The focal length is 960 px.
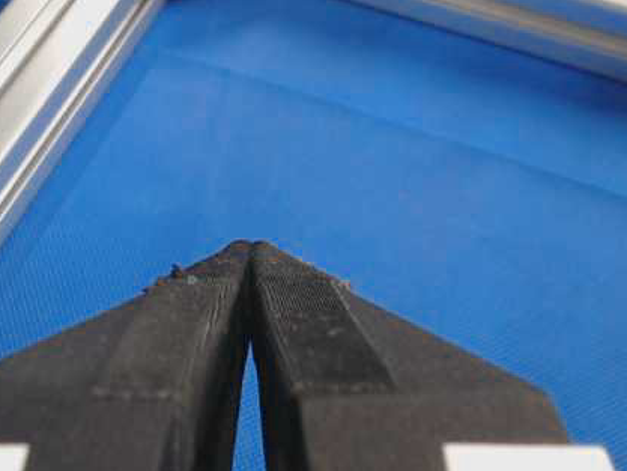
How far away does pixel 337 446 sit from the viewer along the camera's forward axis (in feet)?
0.230

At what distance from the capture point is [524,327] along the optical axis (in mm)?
256

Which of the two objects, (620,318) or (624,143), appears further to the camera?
(624,143)

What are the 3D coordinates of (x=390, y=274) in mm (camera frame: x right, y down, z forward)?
(21, 11, 261)

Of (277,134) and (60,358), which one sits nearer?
(60,358)

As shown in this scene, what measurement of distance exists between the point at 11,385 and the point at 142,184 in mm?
196

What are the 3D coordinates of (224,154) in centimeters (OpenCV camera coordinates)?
(-2.6, -2.4, 28.1)

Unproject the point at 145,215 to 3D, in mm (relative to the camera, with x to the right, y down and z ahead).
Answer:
(-47, -5, 264)

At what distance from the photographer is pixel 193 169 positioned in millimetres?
276

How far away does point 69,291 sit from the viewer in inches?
9.69

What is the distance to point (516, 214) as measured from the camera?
27.9cm

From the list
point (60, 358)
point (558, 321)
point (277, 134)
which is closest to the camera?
point (60, 358)

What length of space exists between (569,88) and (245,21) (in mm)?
107

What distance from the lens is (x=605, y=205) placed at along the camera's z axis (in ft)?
0.933

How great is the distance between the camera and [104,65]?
0.286m

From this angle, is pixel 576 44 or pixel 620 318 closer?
pixel 620 318

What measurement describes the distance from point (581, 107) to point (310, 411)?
0.836 feet

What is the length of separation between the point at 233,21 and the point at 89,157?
0.075 m

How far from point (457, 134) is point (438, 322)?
69 mm

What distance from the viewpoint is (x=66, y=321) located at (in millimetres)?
241

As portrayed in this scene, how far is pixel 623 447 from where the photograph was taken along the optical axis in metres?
0.238

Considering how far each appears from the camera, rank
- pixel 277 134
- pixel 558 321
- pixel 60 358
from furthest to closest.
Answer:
pixel 277 134 > pixel 558 321 > pixel 60 358

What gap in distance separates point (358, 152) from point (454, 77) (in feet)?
0.156
